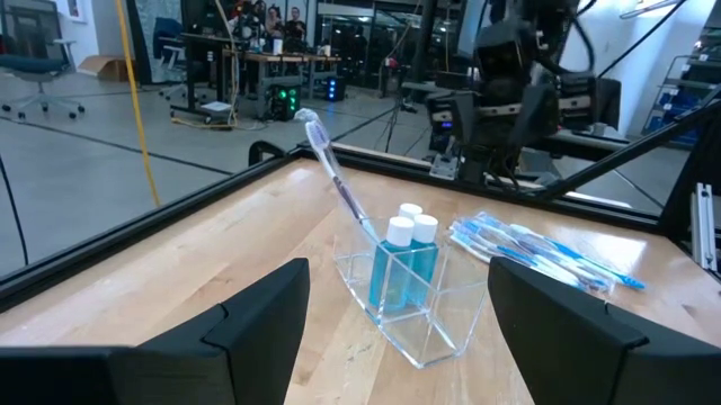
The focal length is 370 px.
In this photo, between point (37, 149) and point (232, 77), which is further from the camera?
point (232, 77)

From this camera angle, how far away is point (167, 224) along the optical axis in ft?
1.446

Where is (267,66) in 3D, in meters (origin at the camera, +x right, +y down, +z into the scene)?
(-1.004, -1.460, 3.804)

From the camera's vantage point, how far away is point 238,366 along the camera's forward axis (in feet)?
0.203

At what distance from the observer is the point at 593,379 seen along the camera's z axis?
0.064 meters

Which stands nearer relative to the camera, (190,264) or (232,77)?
(190,264)

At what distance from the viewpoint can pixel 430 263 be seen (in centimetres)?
34.2

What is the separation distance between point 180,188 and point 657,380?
98.51 inches

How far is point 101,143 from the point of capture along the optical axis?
2825mm

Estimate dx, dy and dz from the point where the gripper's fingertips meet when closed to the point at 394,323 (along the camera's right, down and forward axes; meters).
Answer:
(0.019, 0.089, 0.227)

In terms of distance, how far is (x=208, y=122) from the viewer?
3.631 metres

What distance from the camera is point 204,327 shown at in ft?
0.211

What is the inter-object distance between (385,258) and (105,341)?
229mm

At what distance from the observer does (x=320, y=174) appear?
674 millimetres

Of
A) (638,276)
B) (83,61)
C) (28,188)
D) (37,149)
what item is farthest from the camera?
(83,61)

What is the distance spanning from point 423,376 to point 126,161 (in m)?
2.876

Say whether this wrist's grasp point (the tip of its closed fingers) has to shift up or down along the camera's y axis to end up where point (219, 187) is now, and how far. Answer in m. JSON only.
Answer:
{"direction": "up", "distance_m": 0.047}

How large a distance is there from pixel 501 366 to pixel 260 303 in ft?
0.950

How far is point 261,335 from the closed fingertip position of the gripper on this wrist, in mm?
49

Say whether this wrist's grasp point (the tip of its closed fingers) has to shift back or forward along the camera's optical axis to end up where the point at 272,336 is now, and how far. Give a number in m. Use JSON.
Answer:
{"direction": "back", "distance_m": 0.034}

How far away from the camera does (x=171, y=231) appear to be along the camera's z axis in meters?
0.432

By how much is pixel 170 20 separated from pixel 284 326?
16.196 ft

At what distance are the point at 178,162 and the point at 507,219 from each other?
8.527ft

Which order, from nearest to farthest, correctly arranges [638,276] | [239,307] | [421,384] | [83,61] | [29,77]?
[239,307], [421,384], [638,276], [29,77], [83,61]

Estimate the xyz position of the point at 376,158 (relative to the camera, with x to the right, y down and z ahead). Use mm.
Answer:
(28, -103, 779)

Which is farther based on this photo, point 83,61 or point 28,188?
point 83,61

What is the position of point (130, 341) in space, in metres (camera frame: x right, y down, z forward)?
(-0.179, 0.104, 0.277)
